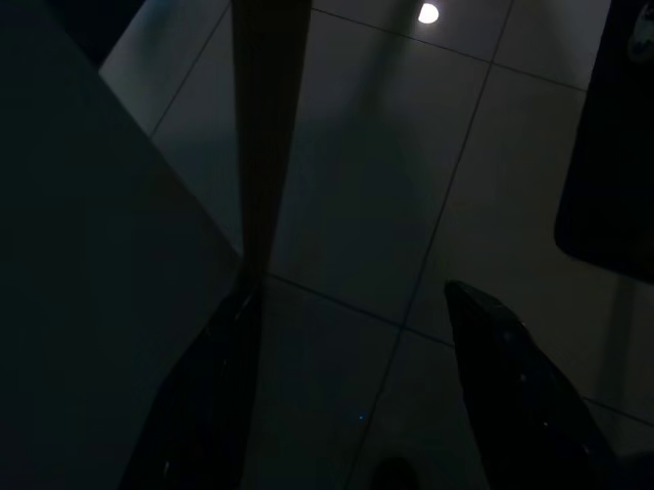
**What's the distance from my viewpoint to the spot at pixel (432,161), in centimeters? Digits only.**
82.0

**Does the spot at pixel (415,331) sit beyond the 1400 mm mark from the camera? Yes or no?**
No.

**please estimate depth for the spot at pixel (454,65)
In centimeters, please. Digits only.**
87.9

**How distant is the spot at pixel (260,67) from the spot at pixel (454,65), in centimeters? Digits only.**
72.0

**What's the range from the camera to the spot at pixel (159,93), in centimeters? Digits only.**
85.9

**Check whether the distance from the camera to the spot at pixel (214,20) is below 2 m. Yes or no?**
Yes.

